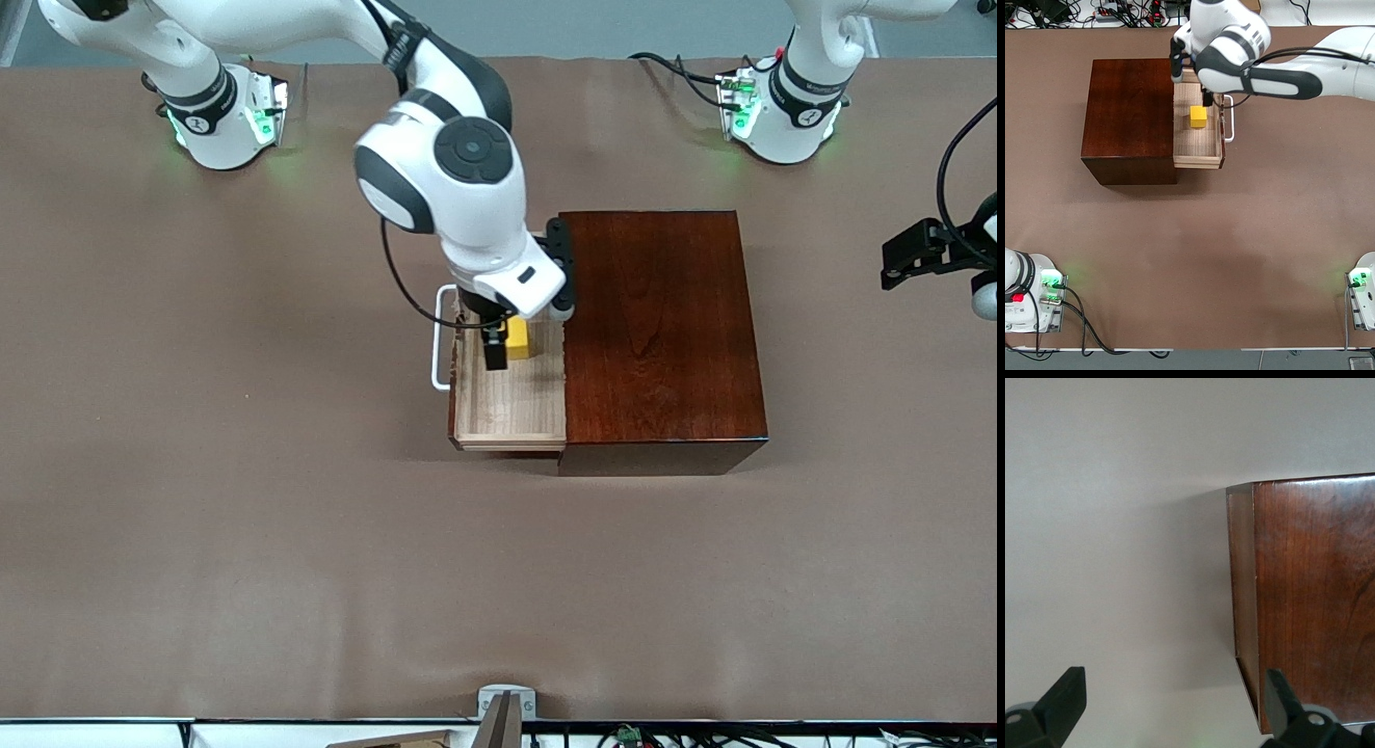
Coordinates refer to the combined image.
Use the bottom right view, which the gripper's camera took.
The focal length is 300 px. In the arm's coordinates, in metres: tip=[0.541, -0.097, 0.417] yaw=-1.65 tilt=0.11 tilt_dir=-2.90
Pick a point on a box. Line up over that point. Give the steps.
Box: at (1340, 597)
Where the gripper would land: (1180, 558)
Offset right in the picture ≈ 0.205 m
Offset up in the picture ≈ -0.020 m
Picture right, in the arm's axes = (cos(yaw), sin(yaw)) = (cos(-1.65), sin(-1.65)) = (-0.079, -0.997)
Picture up, in the arm's axes = (-sin(yaw), cos(yaw)) = (0.997, -0.079)
Move = offset right * picture right + offset up * picture up = 0.205 * (-0.079, -0.997) + (-0.020) * (0.997, -0.079) = (-0.036, -0.203) m
Goal = tip + move = (0.541, -0.097) + (-0.036, -0.203) = (0.505, -0.300) m
Distance to move = sqrt((-0.036)^2 + (-0.203)^2) = 0.206 m
Already lined up (within 0.02 m)? 0.206 >= 0.02, so no
